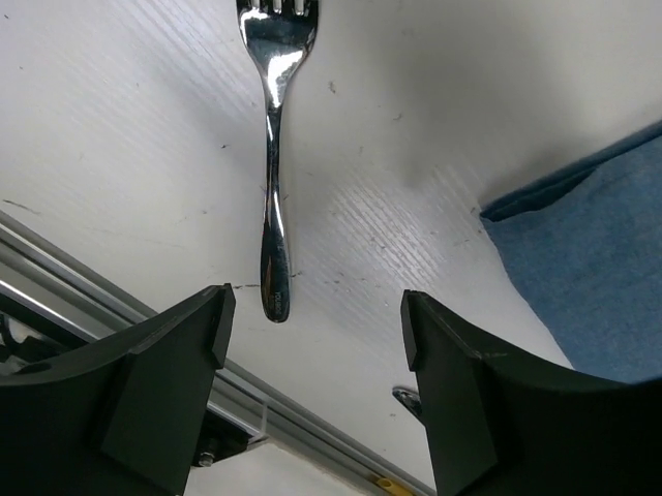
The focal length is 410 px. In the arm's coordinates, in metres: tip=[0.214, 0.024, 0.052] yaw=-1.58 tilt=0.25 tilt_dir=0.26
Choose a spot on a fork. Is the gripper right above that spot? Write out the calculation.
Fork: pixel (279, 31)
Spot straight below the gripper: (324, 231)
Error right in the picture ≈ -0.015 m
Error up in the picture ≈ 0.081 m
Picture right, in the arm's axes = (cos(yaw), sin(yaw)) = (cos(-1.58), sin(-1.58)) = (-0.009, -1.000)
Picture up, in the arm's axes = (-sin(yaw), cos(yaw)) = (1.000, -0.009)
Move = error right · picture right + error up · picture up = -0.015 · (-0.009, -1.000) + 0.081 · (1.000, -0.009) = (0.081, 0.014) m
Goal = tip + move = (0.214, 0.024) + (0.081, 0.014) = (0.295, 0.038) m
Distance to move = √(0.081² + 0.014²) = 0.082 m
Lined up (within 0.02 m)? 0.082 ≥ 0.02, so no
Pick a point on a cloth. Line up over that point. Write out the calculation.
Cloth: pixel (575, 237)
Spot straight below the gripper: (324, 231)
Error right in the picture ≈ 0.105 m
Error up in the picture ≈ 0.008 m
Picture right, in the arm's axes = (cos(yaw), sin(yaw)) = (cos(-1.58), sin(-1.58)) = (-0.009, -1.000)
Picture up, in the arm's axes = (-sin(yaw), cos(yaw)) = (1.000, -0.009)
Move = error right · picture right + error up · picture up = 0.105 · (-0.009, -1.000) + 0.008 · (1.000, -0.009) = (0.007, -0.105) m
Goal = tip + move = (0.214, 0.024) + (0.007, -0.105) = (0.221, -0.081) m
Distance to move = √(0.007² + (-0.105)²) = 0.105 m
Lined up before the move (within 0.02 m)? 0.105 ≥ 0.02, so no
